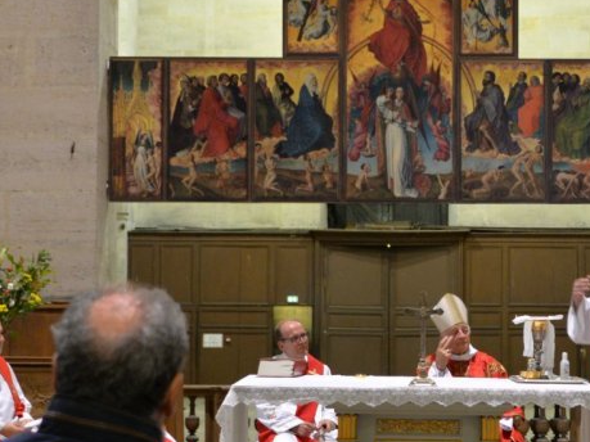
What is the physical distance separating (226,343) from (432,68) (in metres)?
4.88

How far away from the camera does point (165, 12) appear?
19.0 meters

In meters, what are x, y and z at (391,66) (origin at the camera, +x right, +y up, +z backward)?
(0.88, 1.41, -14.29)

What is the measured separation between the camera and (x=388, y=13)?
46.7 feet

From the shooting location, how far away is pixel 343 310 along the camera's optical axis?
17851 mm

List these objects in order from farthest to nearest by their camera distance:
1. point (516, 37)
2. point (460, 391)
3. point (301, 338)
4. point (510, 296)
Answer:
point (510, 296), point (516, 37), point (301, 338), point (460, 391)

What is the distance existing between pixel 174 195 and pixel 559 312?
5467mm

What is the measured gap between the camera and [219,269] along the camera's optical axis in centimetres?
1790

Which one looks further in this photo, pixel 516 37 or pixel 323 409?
pixel 516 37

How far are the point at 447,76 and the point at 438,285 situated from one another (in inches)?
163

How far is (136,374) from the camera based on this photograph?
2793 mm

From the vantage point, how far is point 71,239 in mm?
13853

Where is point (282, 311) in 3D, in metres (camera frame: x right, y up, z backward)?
(-0.14, -1.02, -17.79)

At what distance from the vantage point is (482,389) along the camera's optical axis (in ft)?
22.7

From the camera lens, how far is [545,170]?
14.2 m

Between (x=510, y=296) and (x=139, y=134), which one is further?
(x=510, y=296)

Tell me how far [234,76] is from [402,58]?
5.06 feet

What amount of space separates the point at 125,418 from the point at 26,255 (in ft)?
36.9

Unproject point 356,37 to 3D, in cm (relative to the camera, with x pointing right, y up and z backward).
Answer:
(56, 167, -1434)

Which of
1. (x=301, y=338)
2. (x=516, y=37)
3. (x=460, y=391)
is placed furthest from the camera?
(x=516, y=37)

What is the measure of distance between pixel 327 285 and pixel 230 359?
137 cm

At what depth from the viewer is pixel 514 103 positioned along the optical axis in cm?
1422

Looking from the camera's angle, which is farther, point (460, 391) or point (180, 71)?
point (180, 71)
